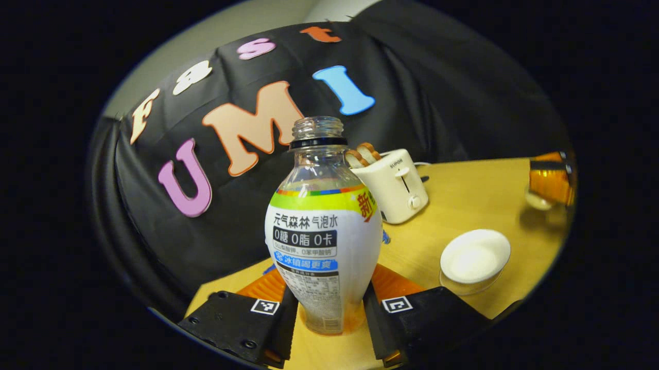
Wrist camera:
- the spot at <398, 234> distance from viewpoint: 31 cm.
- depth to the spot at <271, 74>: 50 cm.
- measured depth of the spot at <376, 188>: 32 cm.
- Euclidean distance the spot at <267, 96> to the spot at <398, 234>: 65 cm.
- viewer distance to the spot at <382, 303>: 6 cm.
